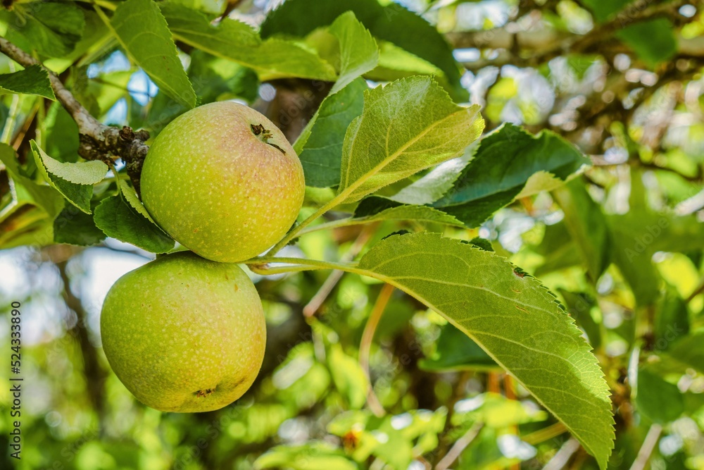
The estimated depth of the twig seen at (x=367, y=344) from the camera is 57 centimetres.
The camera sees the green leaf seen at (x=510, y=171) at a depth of 35 centimetres.
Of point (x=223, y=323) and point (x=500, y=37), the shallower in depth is point (x=223, y=323).
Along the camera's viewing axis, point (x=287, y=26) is 39 centimetres out.
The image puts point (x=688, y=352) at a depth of 43 centimetres.
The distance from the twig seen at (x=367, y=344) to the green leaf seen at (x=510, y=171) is 24 centimetres.
